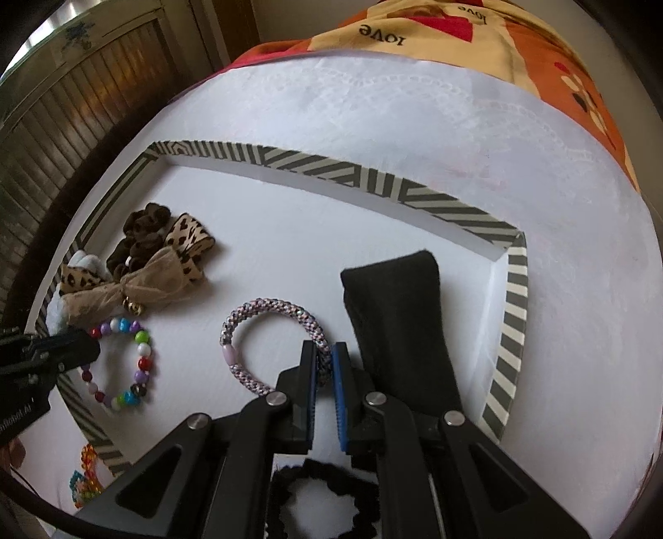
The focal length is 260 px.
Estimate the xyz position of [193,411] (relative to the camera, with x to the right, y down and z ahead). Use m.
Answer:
(-0.075, 0.075, 0.122)

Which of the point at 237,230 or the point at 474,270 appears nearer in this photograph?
the point at 474,270

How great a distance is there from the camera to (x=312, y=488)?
0.10 m

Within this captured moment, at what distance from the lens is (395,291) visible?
0.11 m

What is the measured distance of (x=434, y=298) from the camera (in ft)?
0.37

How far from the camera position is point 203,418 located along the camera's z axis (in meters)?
0.07

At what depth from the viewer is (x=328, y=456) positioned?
0.355 feet

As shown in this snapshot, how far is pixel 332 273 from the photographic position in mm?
150

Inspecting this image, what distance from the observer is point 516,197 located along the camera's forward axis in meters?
0.14

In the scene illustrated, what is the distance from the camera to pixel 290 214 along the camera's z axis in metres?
0.17

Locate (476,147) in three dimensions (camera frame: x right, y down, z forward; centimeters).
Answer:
(12.1, -10.4, 14.9)

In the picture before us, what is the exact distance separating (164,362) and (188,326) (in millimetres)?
30

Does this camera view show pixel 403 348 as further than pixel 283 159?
No

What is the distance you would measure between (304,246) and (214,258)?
2.46 inches

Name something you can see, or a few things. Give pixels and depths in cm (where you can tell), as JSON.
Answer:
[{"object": "pink-grey braided bracelet", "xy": [244, 327]}, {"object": "black headband", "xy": [398, 315], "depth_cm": 10.7}, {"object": "patterned blanket", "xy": [456, 37]}, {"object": "striped-rim tray", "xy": [513, 298], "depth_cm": 10.8}, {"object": "black scrunchie", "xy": [318, 498], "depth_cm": 9.8}]

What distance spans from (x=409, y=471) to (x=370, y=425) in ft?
0.08

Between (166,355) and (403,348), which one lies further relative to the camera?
(166,355)

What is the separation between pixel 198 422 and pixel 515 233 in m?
0.18
